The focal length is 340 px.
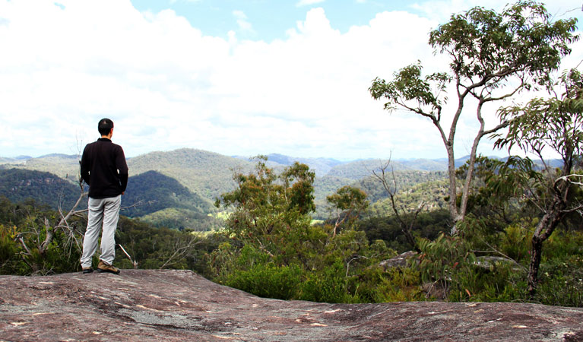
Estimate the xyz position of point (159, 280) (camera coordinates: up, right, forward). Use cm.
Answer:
(-157, -189, 483)

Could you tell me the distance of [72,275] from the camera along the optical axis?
4.28m

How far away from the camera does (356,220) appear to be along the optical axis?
20.7 meters

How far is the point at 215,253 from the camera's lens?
18.3 meters

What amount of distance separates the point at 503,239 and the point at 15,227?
11.9 metres

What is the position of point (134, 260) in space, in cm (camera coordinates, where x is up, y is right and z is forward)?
(-166, -292, 629)

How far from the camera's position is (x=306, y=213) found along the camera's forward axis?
19219 millimetres

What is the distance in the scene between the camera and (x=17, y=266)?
18.4 ft

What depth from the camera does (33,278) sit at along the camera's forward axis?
3.25 meters

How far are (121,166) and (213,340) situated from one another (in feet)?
10.9

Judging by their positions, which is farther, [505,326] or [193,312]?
[193,312]

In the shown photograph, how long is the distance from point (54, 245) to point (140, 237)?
161ft

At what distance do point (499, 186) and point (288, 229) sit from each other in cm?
853

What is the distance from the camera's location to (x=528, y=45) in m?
11.4

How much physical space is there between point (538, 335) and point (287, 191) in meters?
18.1

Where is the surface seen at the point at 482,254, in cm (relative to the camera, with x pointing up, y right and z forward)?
(-274, 627, 1114)

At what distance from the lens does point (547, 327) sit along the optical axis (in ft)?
6.76

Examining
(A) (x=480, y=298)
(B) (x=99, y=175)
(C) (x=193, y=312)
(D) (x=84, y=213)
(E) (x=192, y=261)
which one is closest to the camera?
(C) (x=193, y=312)

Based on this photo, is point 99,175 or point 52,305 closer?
point 52,305

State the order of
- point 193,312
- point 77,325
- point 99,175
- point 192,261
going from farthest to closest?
point 192,261
point 99,175
point 193,312
point 77,325

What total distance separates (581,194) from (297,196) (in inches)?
498

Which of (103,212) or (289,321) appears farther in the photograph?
(103,212)

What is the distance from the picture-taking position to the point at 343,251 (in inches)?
511
